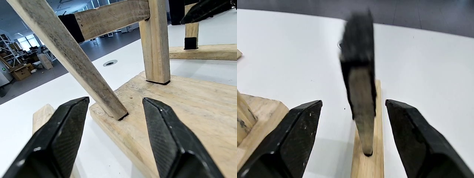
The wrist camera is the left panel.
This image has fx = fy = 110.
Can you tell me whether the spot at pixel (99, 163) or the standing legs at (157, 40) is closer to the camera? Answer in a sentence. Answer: That's the spot at pixel (99, 163).
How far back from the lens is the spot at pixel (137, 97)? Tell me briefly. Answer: 170 mm, roughly.
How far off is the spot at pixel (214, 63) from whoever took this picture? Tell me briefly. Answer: Close to 229 mm.
